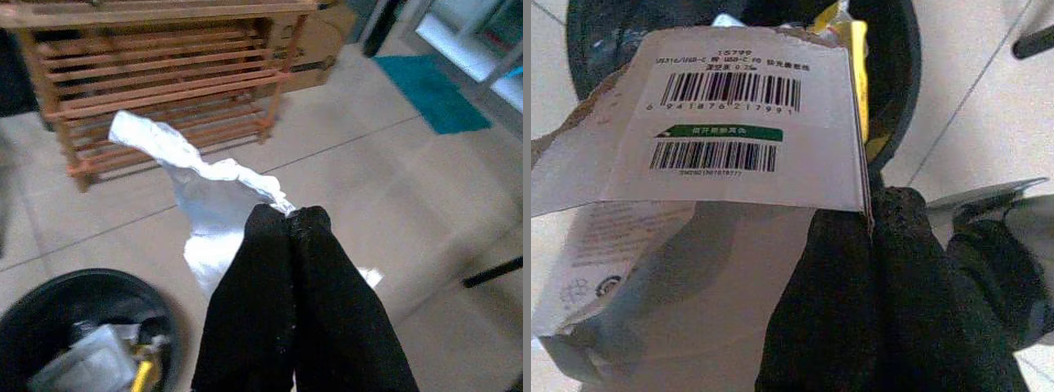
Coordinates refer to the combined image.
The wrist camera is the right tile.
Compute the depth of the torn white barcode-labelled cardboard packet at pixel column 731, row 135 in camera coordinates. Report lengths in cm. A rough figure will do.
10 cm or so.
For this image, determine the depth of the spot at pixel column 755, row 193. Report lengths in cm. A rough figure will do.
9 cm or so.
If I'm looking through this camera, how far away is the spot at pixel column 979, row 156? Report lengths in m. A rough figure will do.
That's 0.63 m.
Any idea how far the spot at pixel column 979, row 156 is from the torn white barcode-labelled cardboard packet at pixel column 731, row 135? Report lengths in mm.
I'd say 608 mm.
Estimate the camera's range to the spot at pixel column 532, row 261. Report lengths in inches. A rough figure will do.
Roughly 21 in from the viewpoint.
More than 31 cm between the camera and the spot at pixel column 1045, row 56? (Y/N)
Y.
